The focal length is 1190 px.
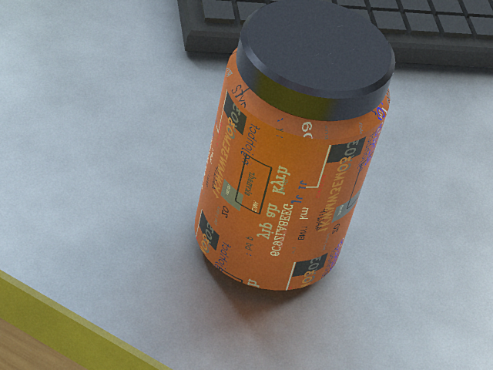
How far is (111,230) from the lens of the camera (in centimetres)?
52.3

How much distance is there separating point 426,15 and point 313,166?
230 millimetres

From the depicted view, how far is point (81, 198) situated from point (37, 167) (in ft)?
0.09

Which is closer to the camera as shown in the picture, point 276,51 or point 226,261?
point 276,51

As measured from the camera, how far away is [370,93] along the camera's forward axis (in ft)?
1.46

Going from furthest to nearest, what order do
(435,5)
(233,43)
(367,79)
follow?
(435,5) → (233,43) → (367,79)

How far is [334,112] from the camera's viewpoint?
44.2 cm

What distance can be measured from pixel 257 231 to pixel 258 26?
8.5cm

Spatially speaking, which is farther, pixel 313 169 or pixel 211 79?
pixel 211 79

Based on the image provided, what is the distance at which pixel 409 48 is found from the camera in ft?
2.10

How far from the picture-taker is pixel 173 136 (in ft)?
1.89

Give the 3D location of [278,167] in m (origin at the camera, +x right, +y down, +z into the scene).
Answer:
(0.012, -0.007, 0.459)

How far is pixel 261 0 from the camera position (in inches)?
25.20

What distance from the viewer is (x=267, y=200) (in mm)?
472

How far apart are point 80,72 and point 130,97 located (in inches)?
1.17

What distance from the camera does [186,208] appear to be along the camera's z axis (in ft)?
1.78

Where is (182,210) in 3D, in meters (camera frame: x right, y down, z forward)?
(-0.029, 0.011, 0.540)

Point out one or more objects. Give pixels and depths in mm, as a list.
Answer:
- jar (293, 142): 449 mm
